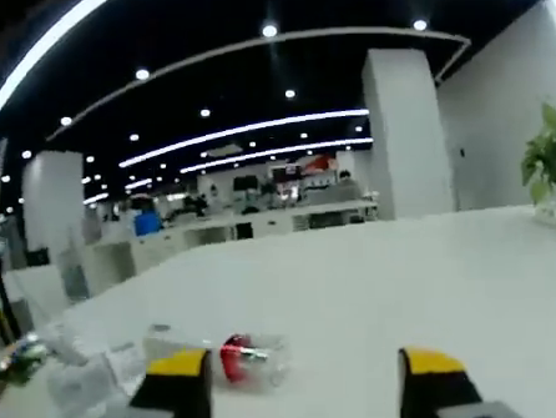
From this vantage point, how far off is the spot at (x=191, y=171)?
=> 4.91 m, roughly.
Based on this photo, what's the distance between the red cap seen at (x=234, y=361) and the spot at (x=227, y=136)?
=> The distance is about 5.01 m.
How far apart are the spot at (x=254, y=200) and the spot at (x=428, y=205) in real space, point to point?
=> Straight line: 2.84 m.
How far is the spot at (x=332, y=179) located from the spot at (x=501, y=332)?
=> It's about 4.41 m.
